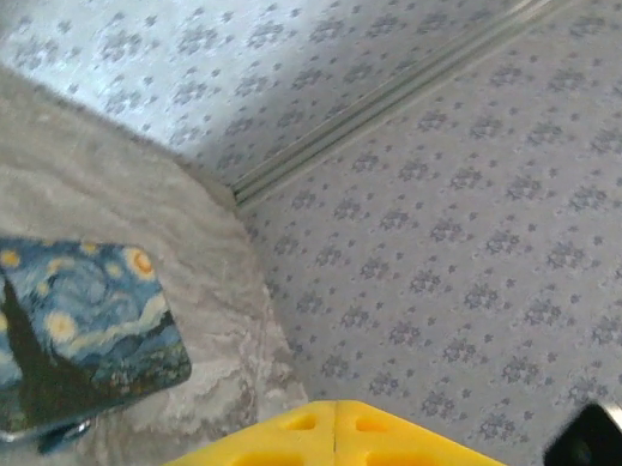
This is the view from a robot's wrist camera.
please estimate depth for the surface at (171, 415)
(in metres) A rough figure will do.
0.46 m.

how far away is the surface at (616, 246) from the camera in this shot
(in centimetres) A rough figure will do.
62 cm.

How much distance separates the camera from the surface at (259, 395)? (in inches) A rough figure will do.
24 in.

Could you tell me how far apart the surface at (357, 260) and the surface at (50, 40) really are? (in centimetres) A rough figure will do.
52 cm.

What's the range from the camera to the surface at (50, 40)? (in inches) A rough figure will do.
20 in.

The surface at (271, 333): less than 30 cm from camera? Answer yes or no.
No.

